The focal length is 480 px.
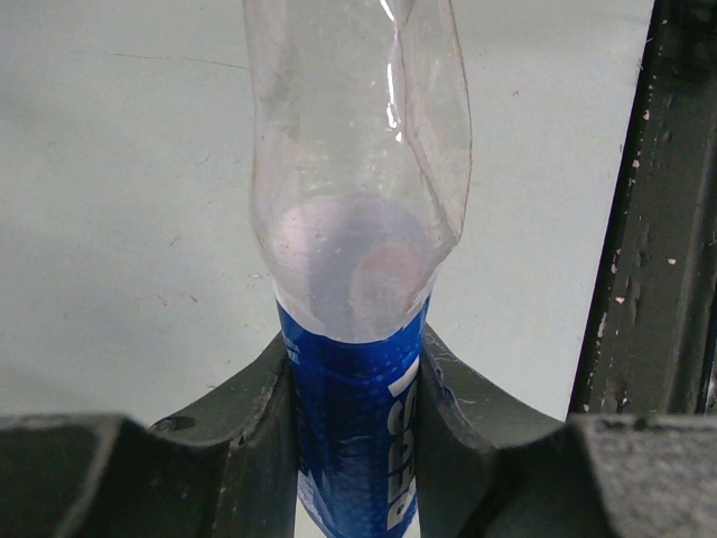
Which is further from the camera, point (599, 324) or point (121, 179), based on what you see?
point (121, 179)

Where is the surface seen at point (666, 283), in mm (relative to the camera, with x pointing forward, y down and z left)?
(266, 8, -174)

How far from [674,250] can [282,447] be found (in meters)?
0.270

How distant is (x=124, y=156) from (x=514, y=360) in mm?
264

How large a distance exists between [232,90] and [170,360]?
0.559 feet

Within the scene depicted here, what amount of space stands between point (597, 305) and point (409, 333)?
21.4cm

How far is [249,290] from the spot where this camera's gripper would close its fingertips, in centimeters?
14.5

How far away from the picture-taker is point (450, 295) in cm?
27.4

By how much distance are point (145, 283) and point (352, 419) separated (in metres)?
0.223

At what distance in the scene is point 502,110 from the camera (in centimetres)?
29.5

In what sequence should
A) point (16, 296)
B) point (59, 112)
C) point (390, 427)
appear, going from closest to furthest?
point (390, 427), point (16, 296), point (59, 112)

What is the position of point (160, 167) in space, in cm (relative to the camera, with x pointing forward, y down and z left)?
(29.8, -6.2, 12.2)

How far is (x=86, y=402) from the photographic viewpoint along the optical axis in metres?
0.272

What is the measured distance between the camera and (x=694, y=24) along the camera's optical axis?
29.6 cm

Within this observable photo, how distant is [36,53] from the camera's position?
32.0 centimetres

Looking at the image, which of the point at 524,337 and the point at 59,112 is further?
the point at 59,112

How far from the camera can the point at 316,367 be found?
9.7 centimetres

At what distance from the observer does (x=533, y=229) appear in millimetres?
279

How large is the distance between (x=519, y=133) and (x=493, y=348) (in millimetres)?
131

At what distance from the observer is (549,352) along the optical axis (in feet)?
0.868

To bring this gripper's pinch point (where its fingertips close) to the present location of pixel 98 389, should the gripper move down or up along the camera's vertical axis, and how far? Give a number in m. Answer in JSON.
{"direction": "down", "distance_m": 0.050}

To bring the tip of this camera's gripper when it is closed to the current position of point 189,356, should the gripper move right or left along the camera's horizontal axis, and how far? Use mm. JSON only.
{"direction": "left", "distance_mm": 96}

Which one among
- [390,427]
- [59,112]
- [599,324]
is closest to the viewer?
[390,427]

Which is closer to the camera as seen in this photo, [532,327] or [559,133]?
[532,327]

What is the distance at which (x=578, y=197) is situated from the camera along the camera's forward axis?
0.282 m

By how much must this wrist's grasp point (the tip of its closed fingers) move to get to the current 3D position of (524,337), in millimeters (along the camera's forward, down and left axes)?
(117, 20, -92)

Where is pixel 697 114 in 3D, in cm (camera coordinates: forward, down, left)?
(28.5, -9.4, -20.6)
